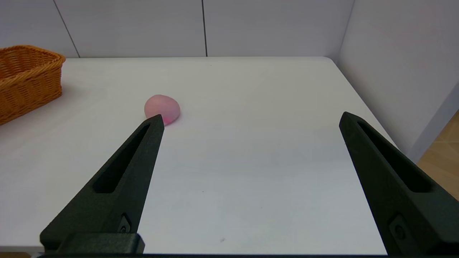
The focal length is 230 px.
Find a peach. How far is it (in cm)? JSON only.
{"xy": [162, 108], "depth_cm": 39.7}
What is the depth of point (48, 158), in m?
0.375
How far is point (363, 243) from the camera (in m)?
0.260
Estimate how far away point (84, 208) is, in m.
0.069
